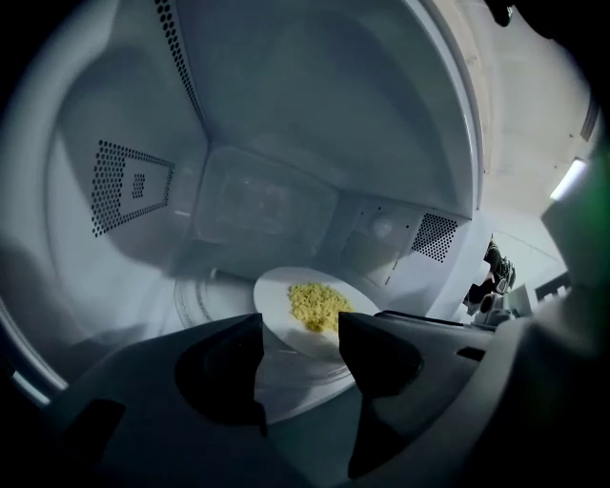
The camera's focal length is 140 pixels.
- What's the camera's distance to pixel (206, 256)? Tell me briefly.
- About 19.1 centimetres.
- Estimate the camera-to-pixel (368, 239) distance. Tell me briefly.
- 24.6 centimetres from the camera.
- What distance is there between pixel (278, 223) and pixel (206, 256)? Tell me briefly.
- Around 15.7 centimetres, point to point.
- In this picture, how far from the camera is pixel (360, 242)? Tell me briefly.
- Maybe 25.9 centimetres.
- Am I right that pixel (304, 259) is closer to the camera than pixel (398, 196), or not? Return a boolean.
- False
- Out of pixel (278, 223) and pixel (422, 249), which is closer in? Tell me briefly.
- That would be pixel (422, 249).
